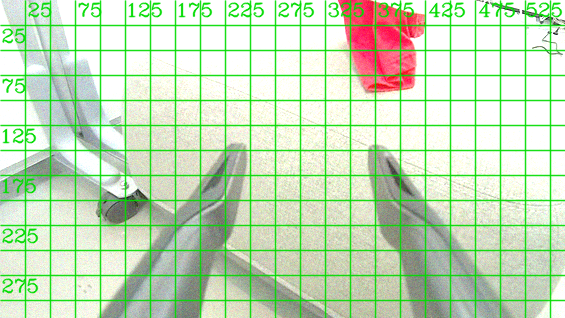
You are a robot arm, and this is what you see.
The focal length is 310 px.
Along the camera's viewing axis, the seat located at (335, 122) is 0.283m out.
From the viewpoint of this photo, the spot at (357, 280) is 0.303m away.
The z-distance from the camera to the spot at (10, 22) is 0.449m.
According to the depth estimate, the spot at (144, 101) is 0.378m from the camera.
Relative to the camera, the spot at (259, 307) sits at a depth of 0.471m.
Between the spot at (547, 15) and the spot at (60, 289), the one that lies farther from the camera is the spot at (547, 15).
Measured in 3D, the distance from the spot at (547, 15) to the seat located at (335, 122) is 3.146m.
